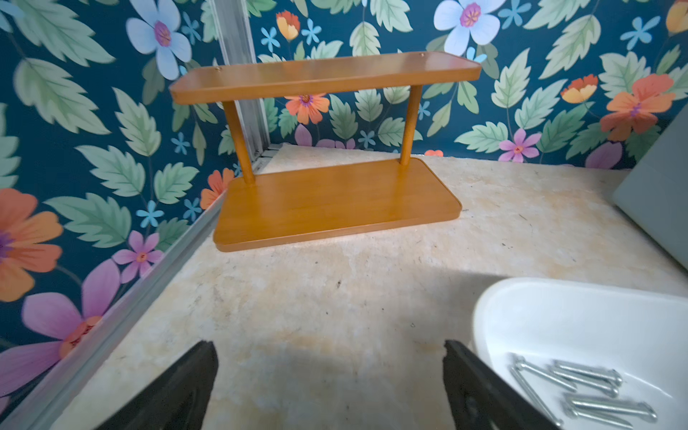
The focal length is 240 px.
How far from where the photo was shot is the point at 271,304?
0.725 ft

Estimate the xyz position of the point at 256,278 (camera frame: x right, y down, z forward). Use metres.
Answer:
(-0.078, 0.059, 0.242)

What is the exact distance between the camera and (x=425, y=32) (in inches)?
13.55

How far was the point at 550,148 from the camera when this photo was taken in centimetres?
39.3

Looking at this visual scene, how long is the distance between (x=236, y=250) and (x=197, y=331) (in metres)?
0.087

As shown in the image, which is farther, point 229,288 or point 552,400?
point 229,288

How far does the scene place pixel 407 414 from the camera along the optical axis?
0.516ft

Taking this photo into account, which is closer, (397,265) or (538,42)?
(397,265)

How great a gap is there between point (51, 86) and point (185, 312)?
0.218 metres

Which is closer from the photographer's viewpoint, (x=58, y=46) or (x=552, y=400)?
(x=552, y=400)

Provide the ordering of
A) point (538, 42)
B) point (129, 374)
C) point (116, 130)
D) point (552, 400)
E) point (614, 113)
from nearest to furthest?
point (552, 400)
point (129, 374)
point (116, 130)
point (538, 42)
point (614, 113)

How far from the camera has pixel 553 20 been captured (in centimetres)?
30.9

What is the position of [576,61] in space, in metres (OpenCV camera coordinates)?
(0.331, -0.197, 0.327)

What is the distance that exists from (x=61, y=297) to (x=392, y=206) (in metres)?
0.355

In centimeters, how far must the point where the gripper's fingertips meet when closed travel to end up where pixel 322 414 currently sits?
9.7

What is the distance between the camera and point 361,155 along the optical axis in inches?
17.34

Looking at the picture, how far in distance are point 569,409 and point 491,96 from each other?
37.2 centimetres

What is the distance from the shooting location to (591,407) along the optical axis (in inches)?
6.21

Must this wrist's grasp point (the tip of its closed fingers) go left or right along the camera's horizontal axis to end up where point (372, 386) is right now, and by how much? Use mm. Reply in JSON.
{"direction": "right", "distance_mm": 27}

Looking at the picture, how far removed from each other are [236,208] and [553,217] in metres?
0.400

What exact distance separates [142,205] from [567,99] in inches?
23.66

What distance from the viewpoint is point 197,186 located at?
0.380 meters

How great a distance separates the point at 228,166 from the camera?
0.443 m

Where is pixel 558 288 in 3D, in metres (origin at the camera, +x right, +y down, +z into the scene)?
(0.155, 0.047, 0.166)

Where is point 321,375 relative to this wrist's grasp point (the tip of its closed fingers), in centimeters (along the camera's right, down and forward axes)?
(-0.9, 5.9, 8.1)

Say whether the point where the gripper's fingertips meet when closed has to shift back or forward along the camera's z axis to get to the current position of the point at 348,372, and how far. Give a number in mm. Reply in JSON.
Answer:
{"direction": "forward", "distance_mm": 82}

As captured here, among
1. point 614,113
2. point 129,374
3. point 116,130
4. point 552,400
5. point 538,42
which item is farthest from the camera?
point 614,113
